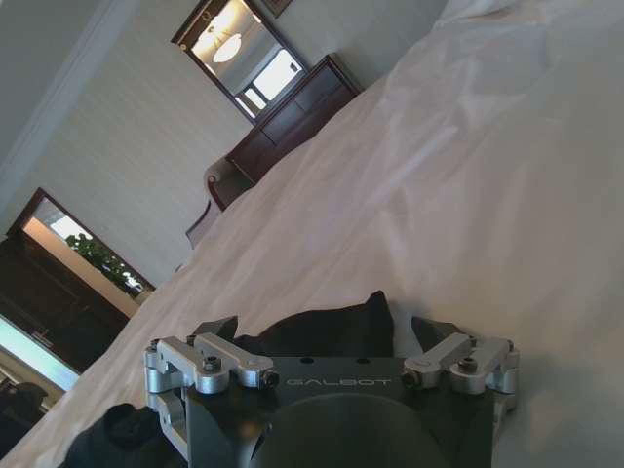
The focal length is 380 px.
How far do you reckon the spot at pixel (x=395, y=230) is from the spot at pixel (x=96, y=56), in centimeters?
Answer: about 397.1 cm
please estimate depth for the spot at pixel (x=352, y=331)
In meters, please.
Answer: about 0.222 m
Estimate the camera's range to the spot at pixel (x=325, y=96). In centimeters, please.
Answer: about 280.2 cm
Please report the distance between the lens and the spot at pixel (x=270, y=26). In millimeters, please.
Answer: about 3054 mm
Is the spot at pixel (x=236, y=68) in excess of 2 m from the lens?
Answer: yes
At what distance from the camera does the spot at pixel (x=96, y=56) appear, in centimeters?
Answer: about 334.7 cm
